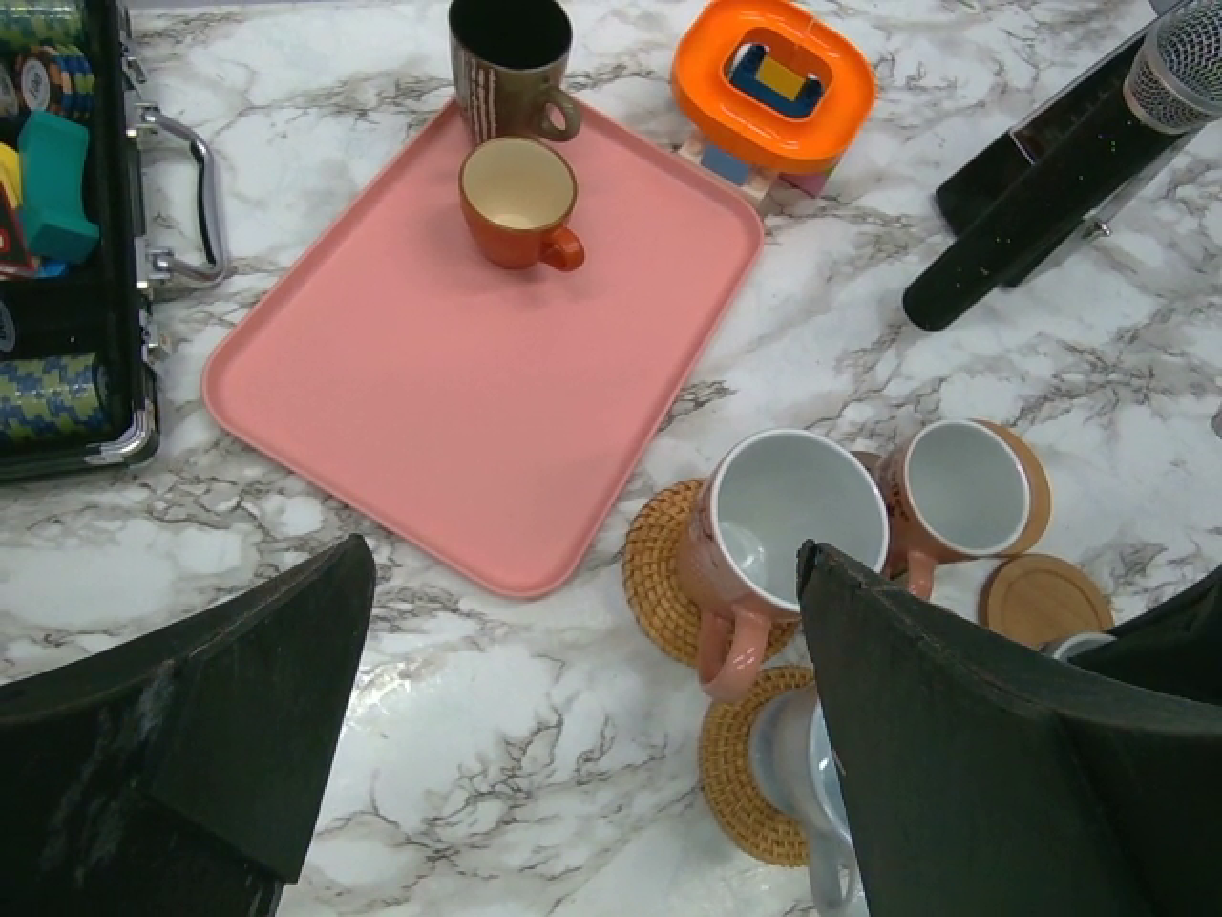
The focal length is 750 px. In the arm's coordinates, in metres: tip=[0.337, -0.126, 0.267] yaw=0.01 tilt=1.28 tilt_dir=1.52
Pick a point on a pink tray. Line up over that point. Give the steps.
Pink tray: at (478, 402)
Spot straight below the gripper: (502, 692)
Gap right in the picture ≈ -0.022 m
Gap up in the picture ≈ 0.155 m
Picture right, in the arm's axes = (cos(yaw), sin(yaw)) = (cos(0.01), sin(0.01)) = (1.000, 0.010)
Picture up, in the arm's axes = (-sin(yaw), cos(yaw)) = (-0.010, 1.000)
Move = gap right · picture right + gap up · picture up = -0.022 · (1.000, 0.010) + 0.155 · (-0.010, 1.000) = (-0.024, 0.155) m
New position = tip + move = (0.337, -0.126) + (-0.024, 0.155) = (0.313, 0.029) m
Distance to move = √((-0.024)² + 0.155²) = 0.157 m
Lined up already (within 0.02 m)? 0.157 ≥ 0.02, so no
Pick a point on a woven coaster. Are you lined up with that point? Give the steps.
Woven coaster: at (669, 616)
Spot straight below the gripper: (502, 692)
Gap right in the picture ≈ 0.085 m
Gap up in the picture ≈ 0.040 m
Picture right, in the arm's axes = (cos(yaw), sin(yaw)) = (cos(0.01), sin(0.01)) = (1.000, 0.010)
Picture up, in the arm's axes = (-sin(yaw), cos(yaw)) = (-0.010, 1.000)
Move = gap right · picture right + gap up · picture up = 0.085 · (1.000, 0.010) + 0.040 · (-0.010, 1.000) = (0.085, 0.041) m
New position = tip + move = (0.337, -0.126) + (0.085, 0.041) = (0.422, -0.085) m
Distance to move = √(0.085² + 0.041²) = 0.094 m
Lined up (within 0.02 m)? 0.094 ≥ 0.02, so no
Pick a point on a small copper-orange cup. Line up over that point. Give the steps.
Small copper-orange cup: at (516, 182)
Spot straight below the gripper: (502, 692)
Gap right in the picture ≈ -0.011 m
Gap up in the picture ≈ 0.263 m
Picture right, in the arm's axes = (cos(yaw), sin(yaw)) = (cos(0.01), sin(0.01)) = (1.000, 0.010)
Picture up, in the arm's axes = (-sin(yaw), cos(yaw)) = (-0.010, 1.000)
Move = gap right · picture right + gap up · picture up = -0.011 · (1.000, 0.010) + 0.263 · (-0.010, 1.000) = (-0.014, 0.263) m
New position = tip + move = (0.337, -0.126) + (-0.014, 0.263) = (0.323, 0.137) m
Distance to move = √((-0.014)² + 0.263²) = 0.263 m
Lined up already (within 0.02 m)? 0.263 ≥ 0.02, so no
